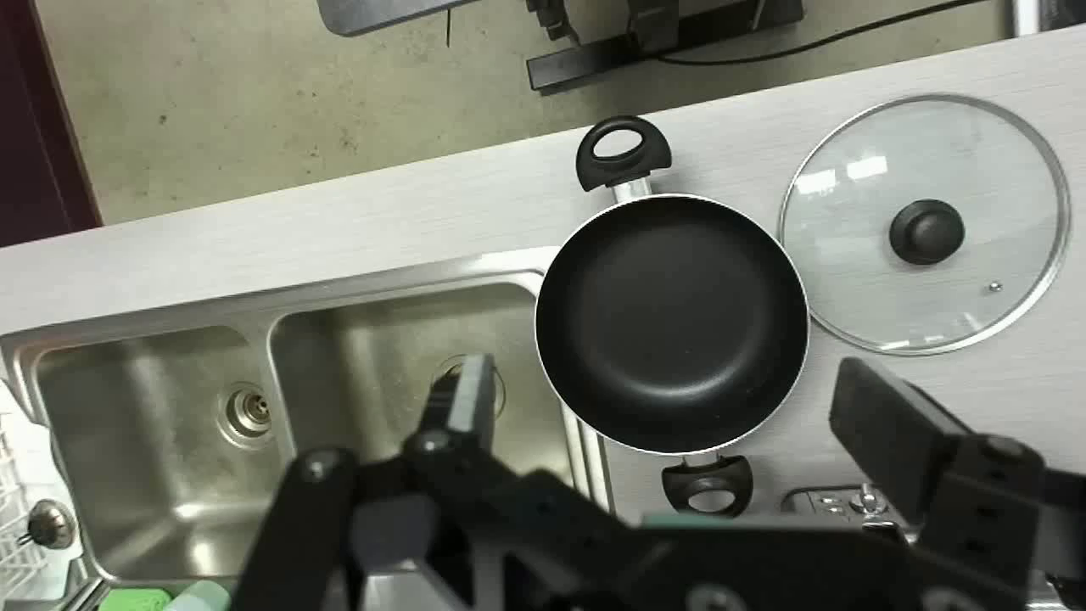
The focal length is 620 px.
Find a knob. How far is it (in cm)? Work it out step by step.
Position in the image: (928, 232)
Opposite edges: (911, 202), (940, 261)
Size in the image = sqrt((940 - 911)**2 + (261 - 202)**2) = 66 px
Real size ~ 6.0 cm
Depth = focal length * real size / size in the image = 620 * 6.0 / 66 = 56.4 cm
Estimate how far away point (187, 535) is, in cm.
100.0
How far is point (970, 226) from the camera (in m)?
0.593
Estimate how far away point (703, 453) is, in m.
0.637
